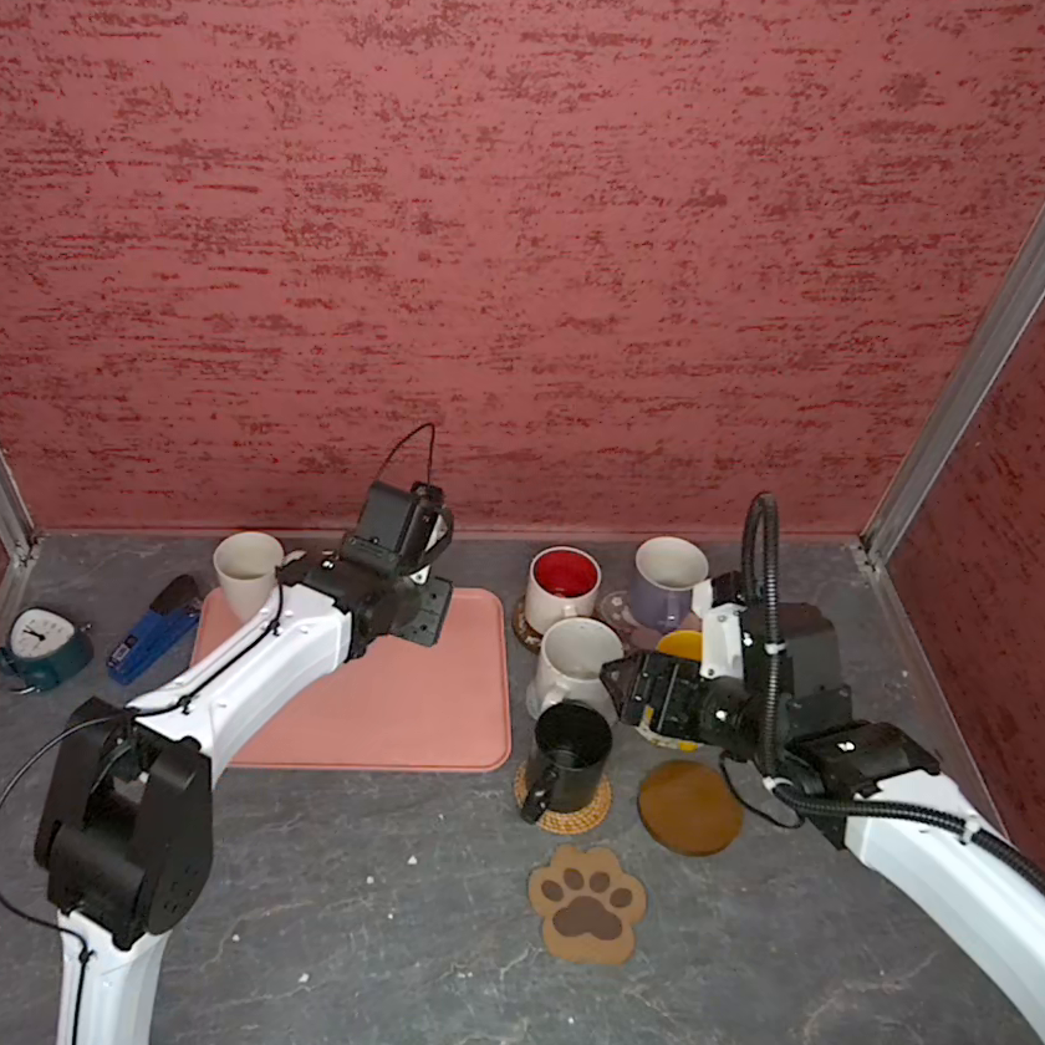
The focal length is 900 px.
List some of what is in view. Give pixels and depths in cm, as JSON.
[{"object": "white mug", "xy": [574, 651], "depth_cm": 103.3}, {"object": "white mug red inside", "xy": [562, 581], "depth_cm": 108.7}, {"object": "lavender mug", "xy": [668, 567], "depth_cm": 113.6}, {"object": "brown paw print coaster", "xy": [590, 905], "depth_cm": 91.2}, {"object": "woven rattan coaster", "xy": [581, 820], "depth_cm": 97.2}, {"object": "black mug", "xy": [571, 743], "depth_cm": 96.5}]
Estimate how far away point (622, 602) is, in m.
1.156
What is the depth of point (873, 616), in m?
1.184
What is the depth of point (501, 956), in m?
0.884
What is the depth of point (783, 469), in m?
1.179
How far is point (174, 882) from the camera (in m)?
0.544
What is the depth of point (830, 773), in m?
0.587
